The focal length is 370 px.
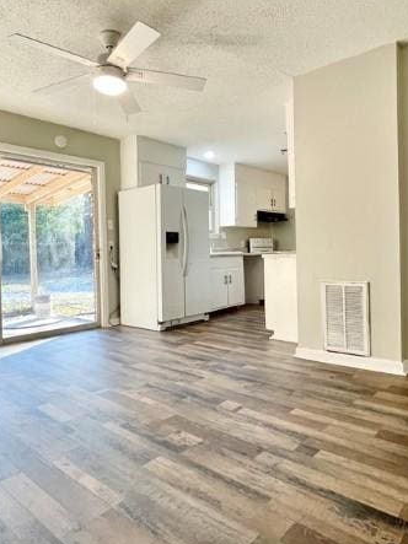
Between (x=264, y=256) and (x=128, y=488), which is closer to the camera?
(x=128, y=488)

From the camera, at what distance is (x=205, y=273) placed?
214 inches

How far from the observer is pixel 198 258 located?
5251mm

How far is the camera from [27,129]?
4249 mm

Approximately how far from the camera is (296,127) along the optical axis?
343cm

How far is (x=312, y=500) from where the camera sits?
1.52 m

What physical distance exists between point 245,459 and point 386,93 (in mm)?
2905

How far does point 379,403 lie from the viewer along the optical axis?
246 centimetres

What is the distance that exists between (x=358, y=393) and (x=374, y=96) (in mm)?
2345

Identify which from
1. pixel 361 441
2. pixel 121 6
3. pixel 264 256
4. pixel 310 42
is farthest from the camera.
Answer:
pixel 264 256

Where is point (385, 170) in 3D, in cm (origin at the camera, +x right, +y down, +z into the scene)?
(145, -83, 300)

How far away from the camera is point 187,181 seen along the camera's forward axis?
21.2ft

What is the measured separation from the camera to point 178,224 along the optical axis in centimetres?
494

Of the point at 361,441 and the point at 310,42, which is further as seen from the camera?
the point at 310,42

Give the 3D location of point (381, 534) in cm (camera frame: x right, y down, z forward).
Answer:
(62, 92, 135)

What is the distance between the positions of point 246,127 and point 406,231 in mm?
2659

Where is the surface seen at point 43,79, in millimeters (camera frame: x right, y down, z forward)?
(-1501, -1804, 3288)

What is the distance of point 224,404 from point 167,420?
1.38 feet

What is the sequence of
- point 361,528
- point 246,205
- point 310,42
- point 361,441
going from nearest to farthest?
point 361,528, point 361,441, point 310,42, point 246,205

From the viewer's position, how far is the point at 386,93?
9.74 feet

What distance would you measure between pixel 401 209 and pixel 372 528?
237 centimetres

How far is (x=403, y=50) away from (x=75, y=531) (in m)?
3.82

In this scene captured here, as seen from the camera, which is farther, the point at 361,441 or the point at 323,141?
the point at 323,141
